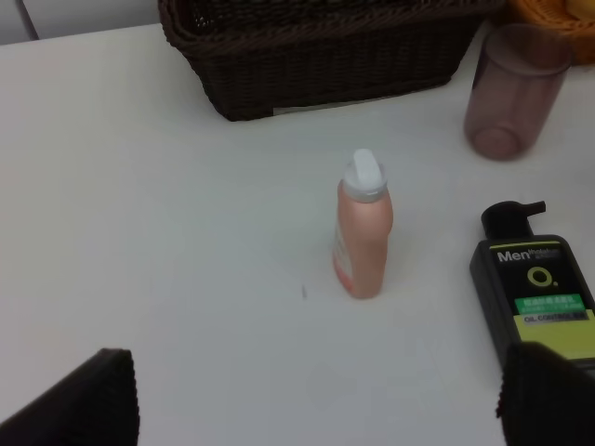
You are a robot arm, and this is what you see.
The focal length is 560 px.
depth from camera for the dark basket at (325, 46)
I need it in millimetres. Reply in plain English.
474 mm or so.
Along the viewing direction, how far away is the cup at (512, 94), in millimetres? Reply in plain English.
Close to 434 mm.
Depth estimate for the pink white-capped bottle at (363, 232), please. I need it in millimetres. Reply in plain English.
About 356 mm.
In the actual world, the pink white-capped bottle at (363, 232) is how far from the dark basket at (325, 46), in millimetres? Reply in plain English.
roughly 196 mm
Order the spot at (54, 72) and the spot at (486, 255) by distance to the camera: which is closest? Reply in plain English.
The nearer one is the spot at (486, 255).
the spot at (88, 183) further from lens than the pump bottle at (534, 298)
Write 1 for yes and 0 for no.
1
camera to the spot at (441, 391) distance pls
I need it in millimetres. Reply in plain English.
Depth: 377 mm.
